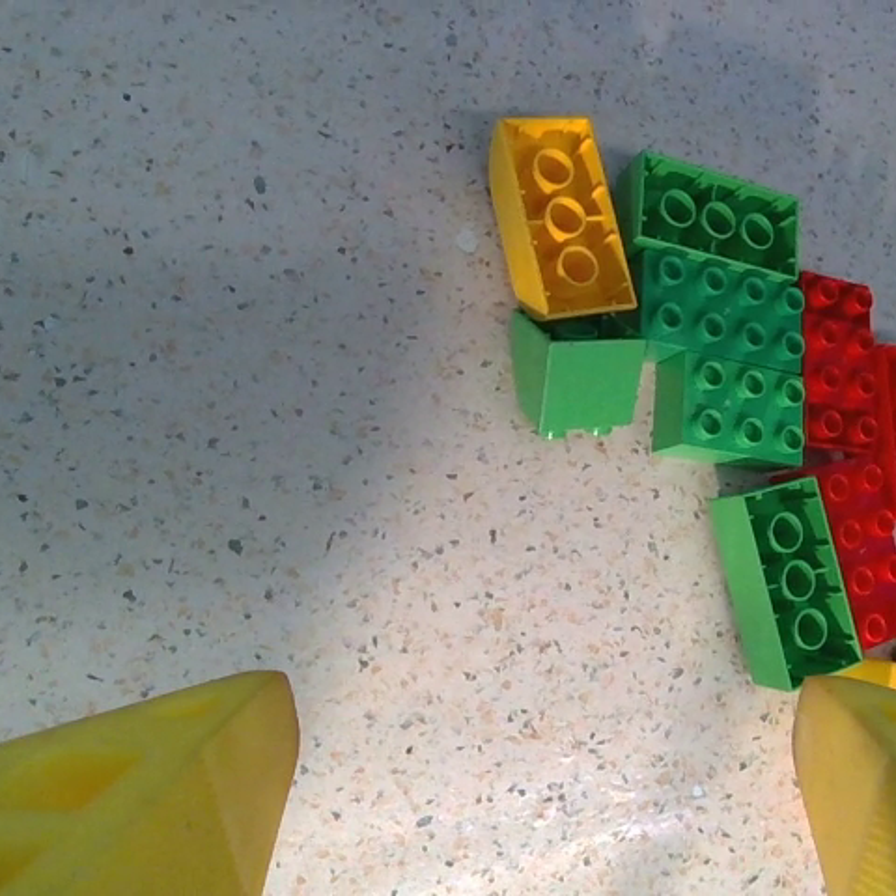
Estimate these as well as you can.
If the green lego at column 784, row 583 slid straight away from the gripper, which way would it move across this image, right or left? Answer in JSON.
=> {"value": "right"}
Suppose the green lego at column 784, row 583 stays put and the yellow brick at column 564, row 256 gets nudged toward it. Seen from the camera, does the yellow brick at column 564, row 256 slide right or left? Answer in JSON.
=> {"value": "right"}
Looking from the camera, on which side of the yellow brick at column 564, row 256 would you find the green brick at column 723, row 411, right or left? Answer in JSON.
=> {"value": "right"}
